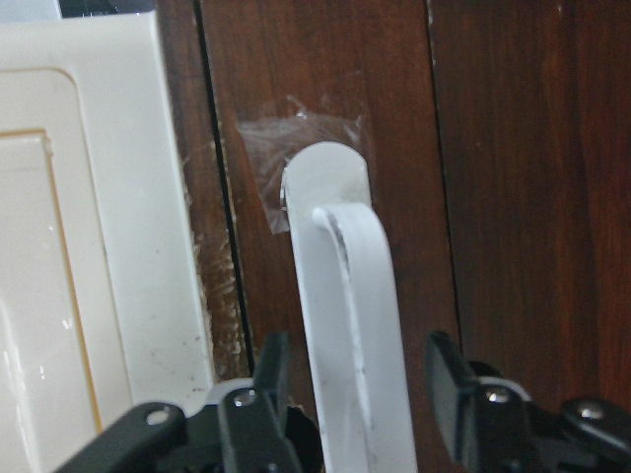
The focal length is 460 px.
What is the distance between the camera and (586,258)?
0.193m

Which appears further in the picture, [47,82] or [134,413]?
[47,82]

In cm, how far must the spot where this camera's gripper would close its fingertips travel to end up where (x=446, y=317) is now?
4.2

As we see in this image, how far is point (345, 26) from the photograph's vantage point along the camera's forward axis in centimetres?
16.3

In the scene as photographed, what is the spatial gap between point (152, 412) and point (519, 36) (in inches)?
7.12

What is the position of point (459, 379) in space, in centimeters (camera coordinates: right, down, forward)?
(3.5, 3.7, 11.8)

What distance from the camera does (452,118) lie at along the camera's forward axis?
17.5 cm

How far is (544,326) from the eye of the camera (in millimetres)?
191

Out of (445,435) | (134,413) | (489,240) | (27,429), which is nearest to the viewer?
(134,413)

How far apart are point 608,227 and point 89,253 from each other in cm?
20.3

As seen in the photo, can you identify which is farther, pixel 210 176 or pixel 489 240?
pixel 489 240

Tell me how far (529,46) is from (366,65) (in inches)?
2.72

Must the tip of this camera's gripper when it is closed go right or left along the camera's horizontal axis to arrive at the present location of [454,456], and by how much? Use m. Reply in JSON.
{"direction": "right", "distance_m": 0.024}

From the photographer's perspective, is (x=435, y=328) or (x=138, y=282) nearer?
(x=138, y=282)

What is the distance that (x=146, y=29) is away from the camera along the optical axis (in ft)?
0.503

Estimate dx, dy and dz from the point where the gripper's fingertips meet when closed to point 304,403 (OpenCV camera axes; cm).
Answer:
(-1.8, 2.2, 0.8)

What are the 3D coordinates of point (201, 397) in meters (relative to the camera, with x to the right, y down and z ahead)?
(-0.044, 0.058, 0.165)

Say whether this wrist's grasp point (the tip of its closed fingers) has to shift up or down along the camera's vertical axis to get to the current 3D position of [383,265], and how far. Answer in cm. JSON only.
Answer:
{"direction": "up", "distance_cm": 3.0}

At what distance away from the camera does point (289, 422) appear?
16.7 centimetres

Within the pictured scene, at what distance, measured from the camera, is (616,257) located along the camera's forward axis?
19.6 centimetres

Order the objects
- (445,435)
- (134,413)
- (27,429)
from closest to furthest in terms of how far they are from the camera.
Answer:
(134,413)
(445,435)
(27,429)

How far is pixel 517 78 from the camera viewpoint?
0.181 meters

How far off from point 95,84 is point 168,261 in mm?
63

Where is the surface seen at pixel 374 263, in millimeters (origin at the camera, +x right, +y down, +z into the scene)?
(15, 8, 133)

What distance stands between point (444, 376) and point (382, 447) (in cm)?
2.9

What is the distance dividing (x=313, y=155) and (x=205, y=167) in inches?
1.43

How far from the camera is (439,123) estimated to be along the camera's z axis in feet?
0.570
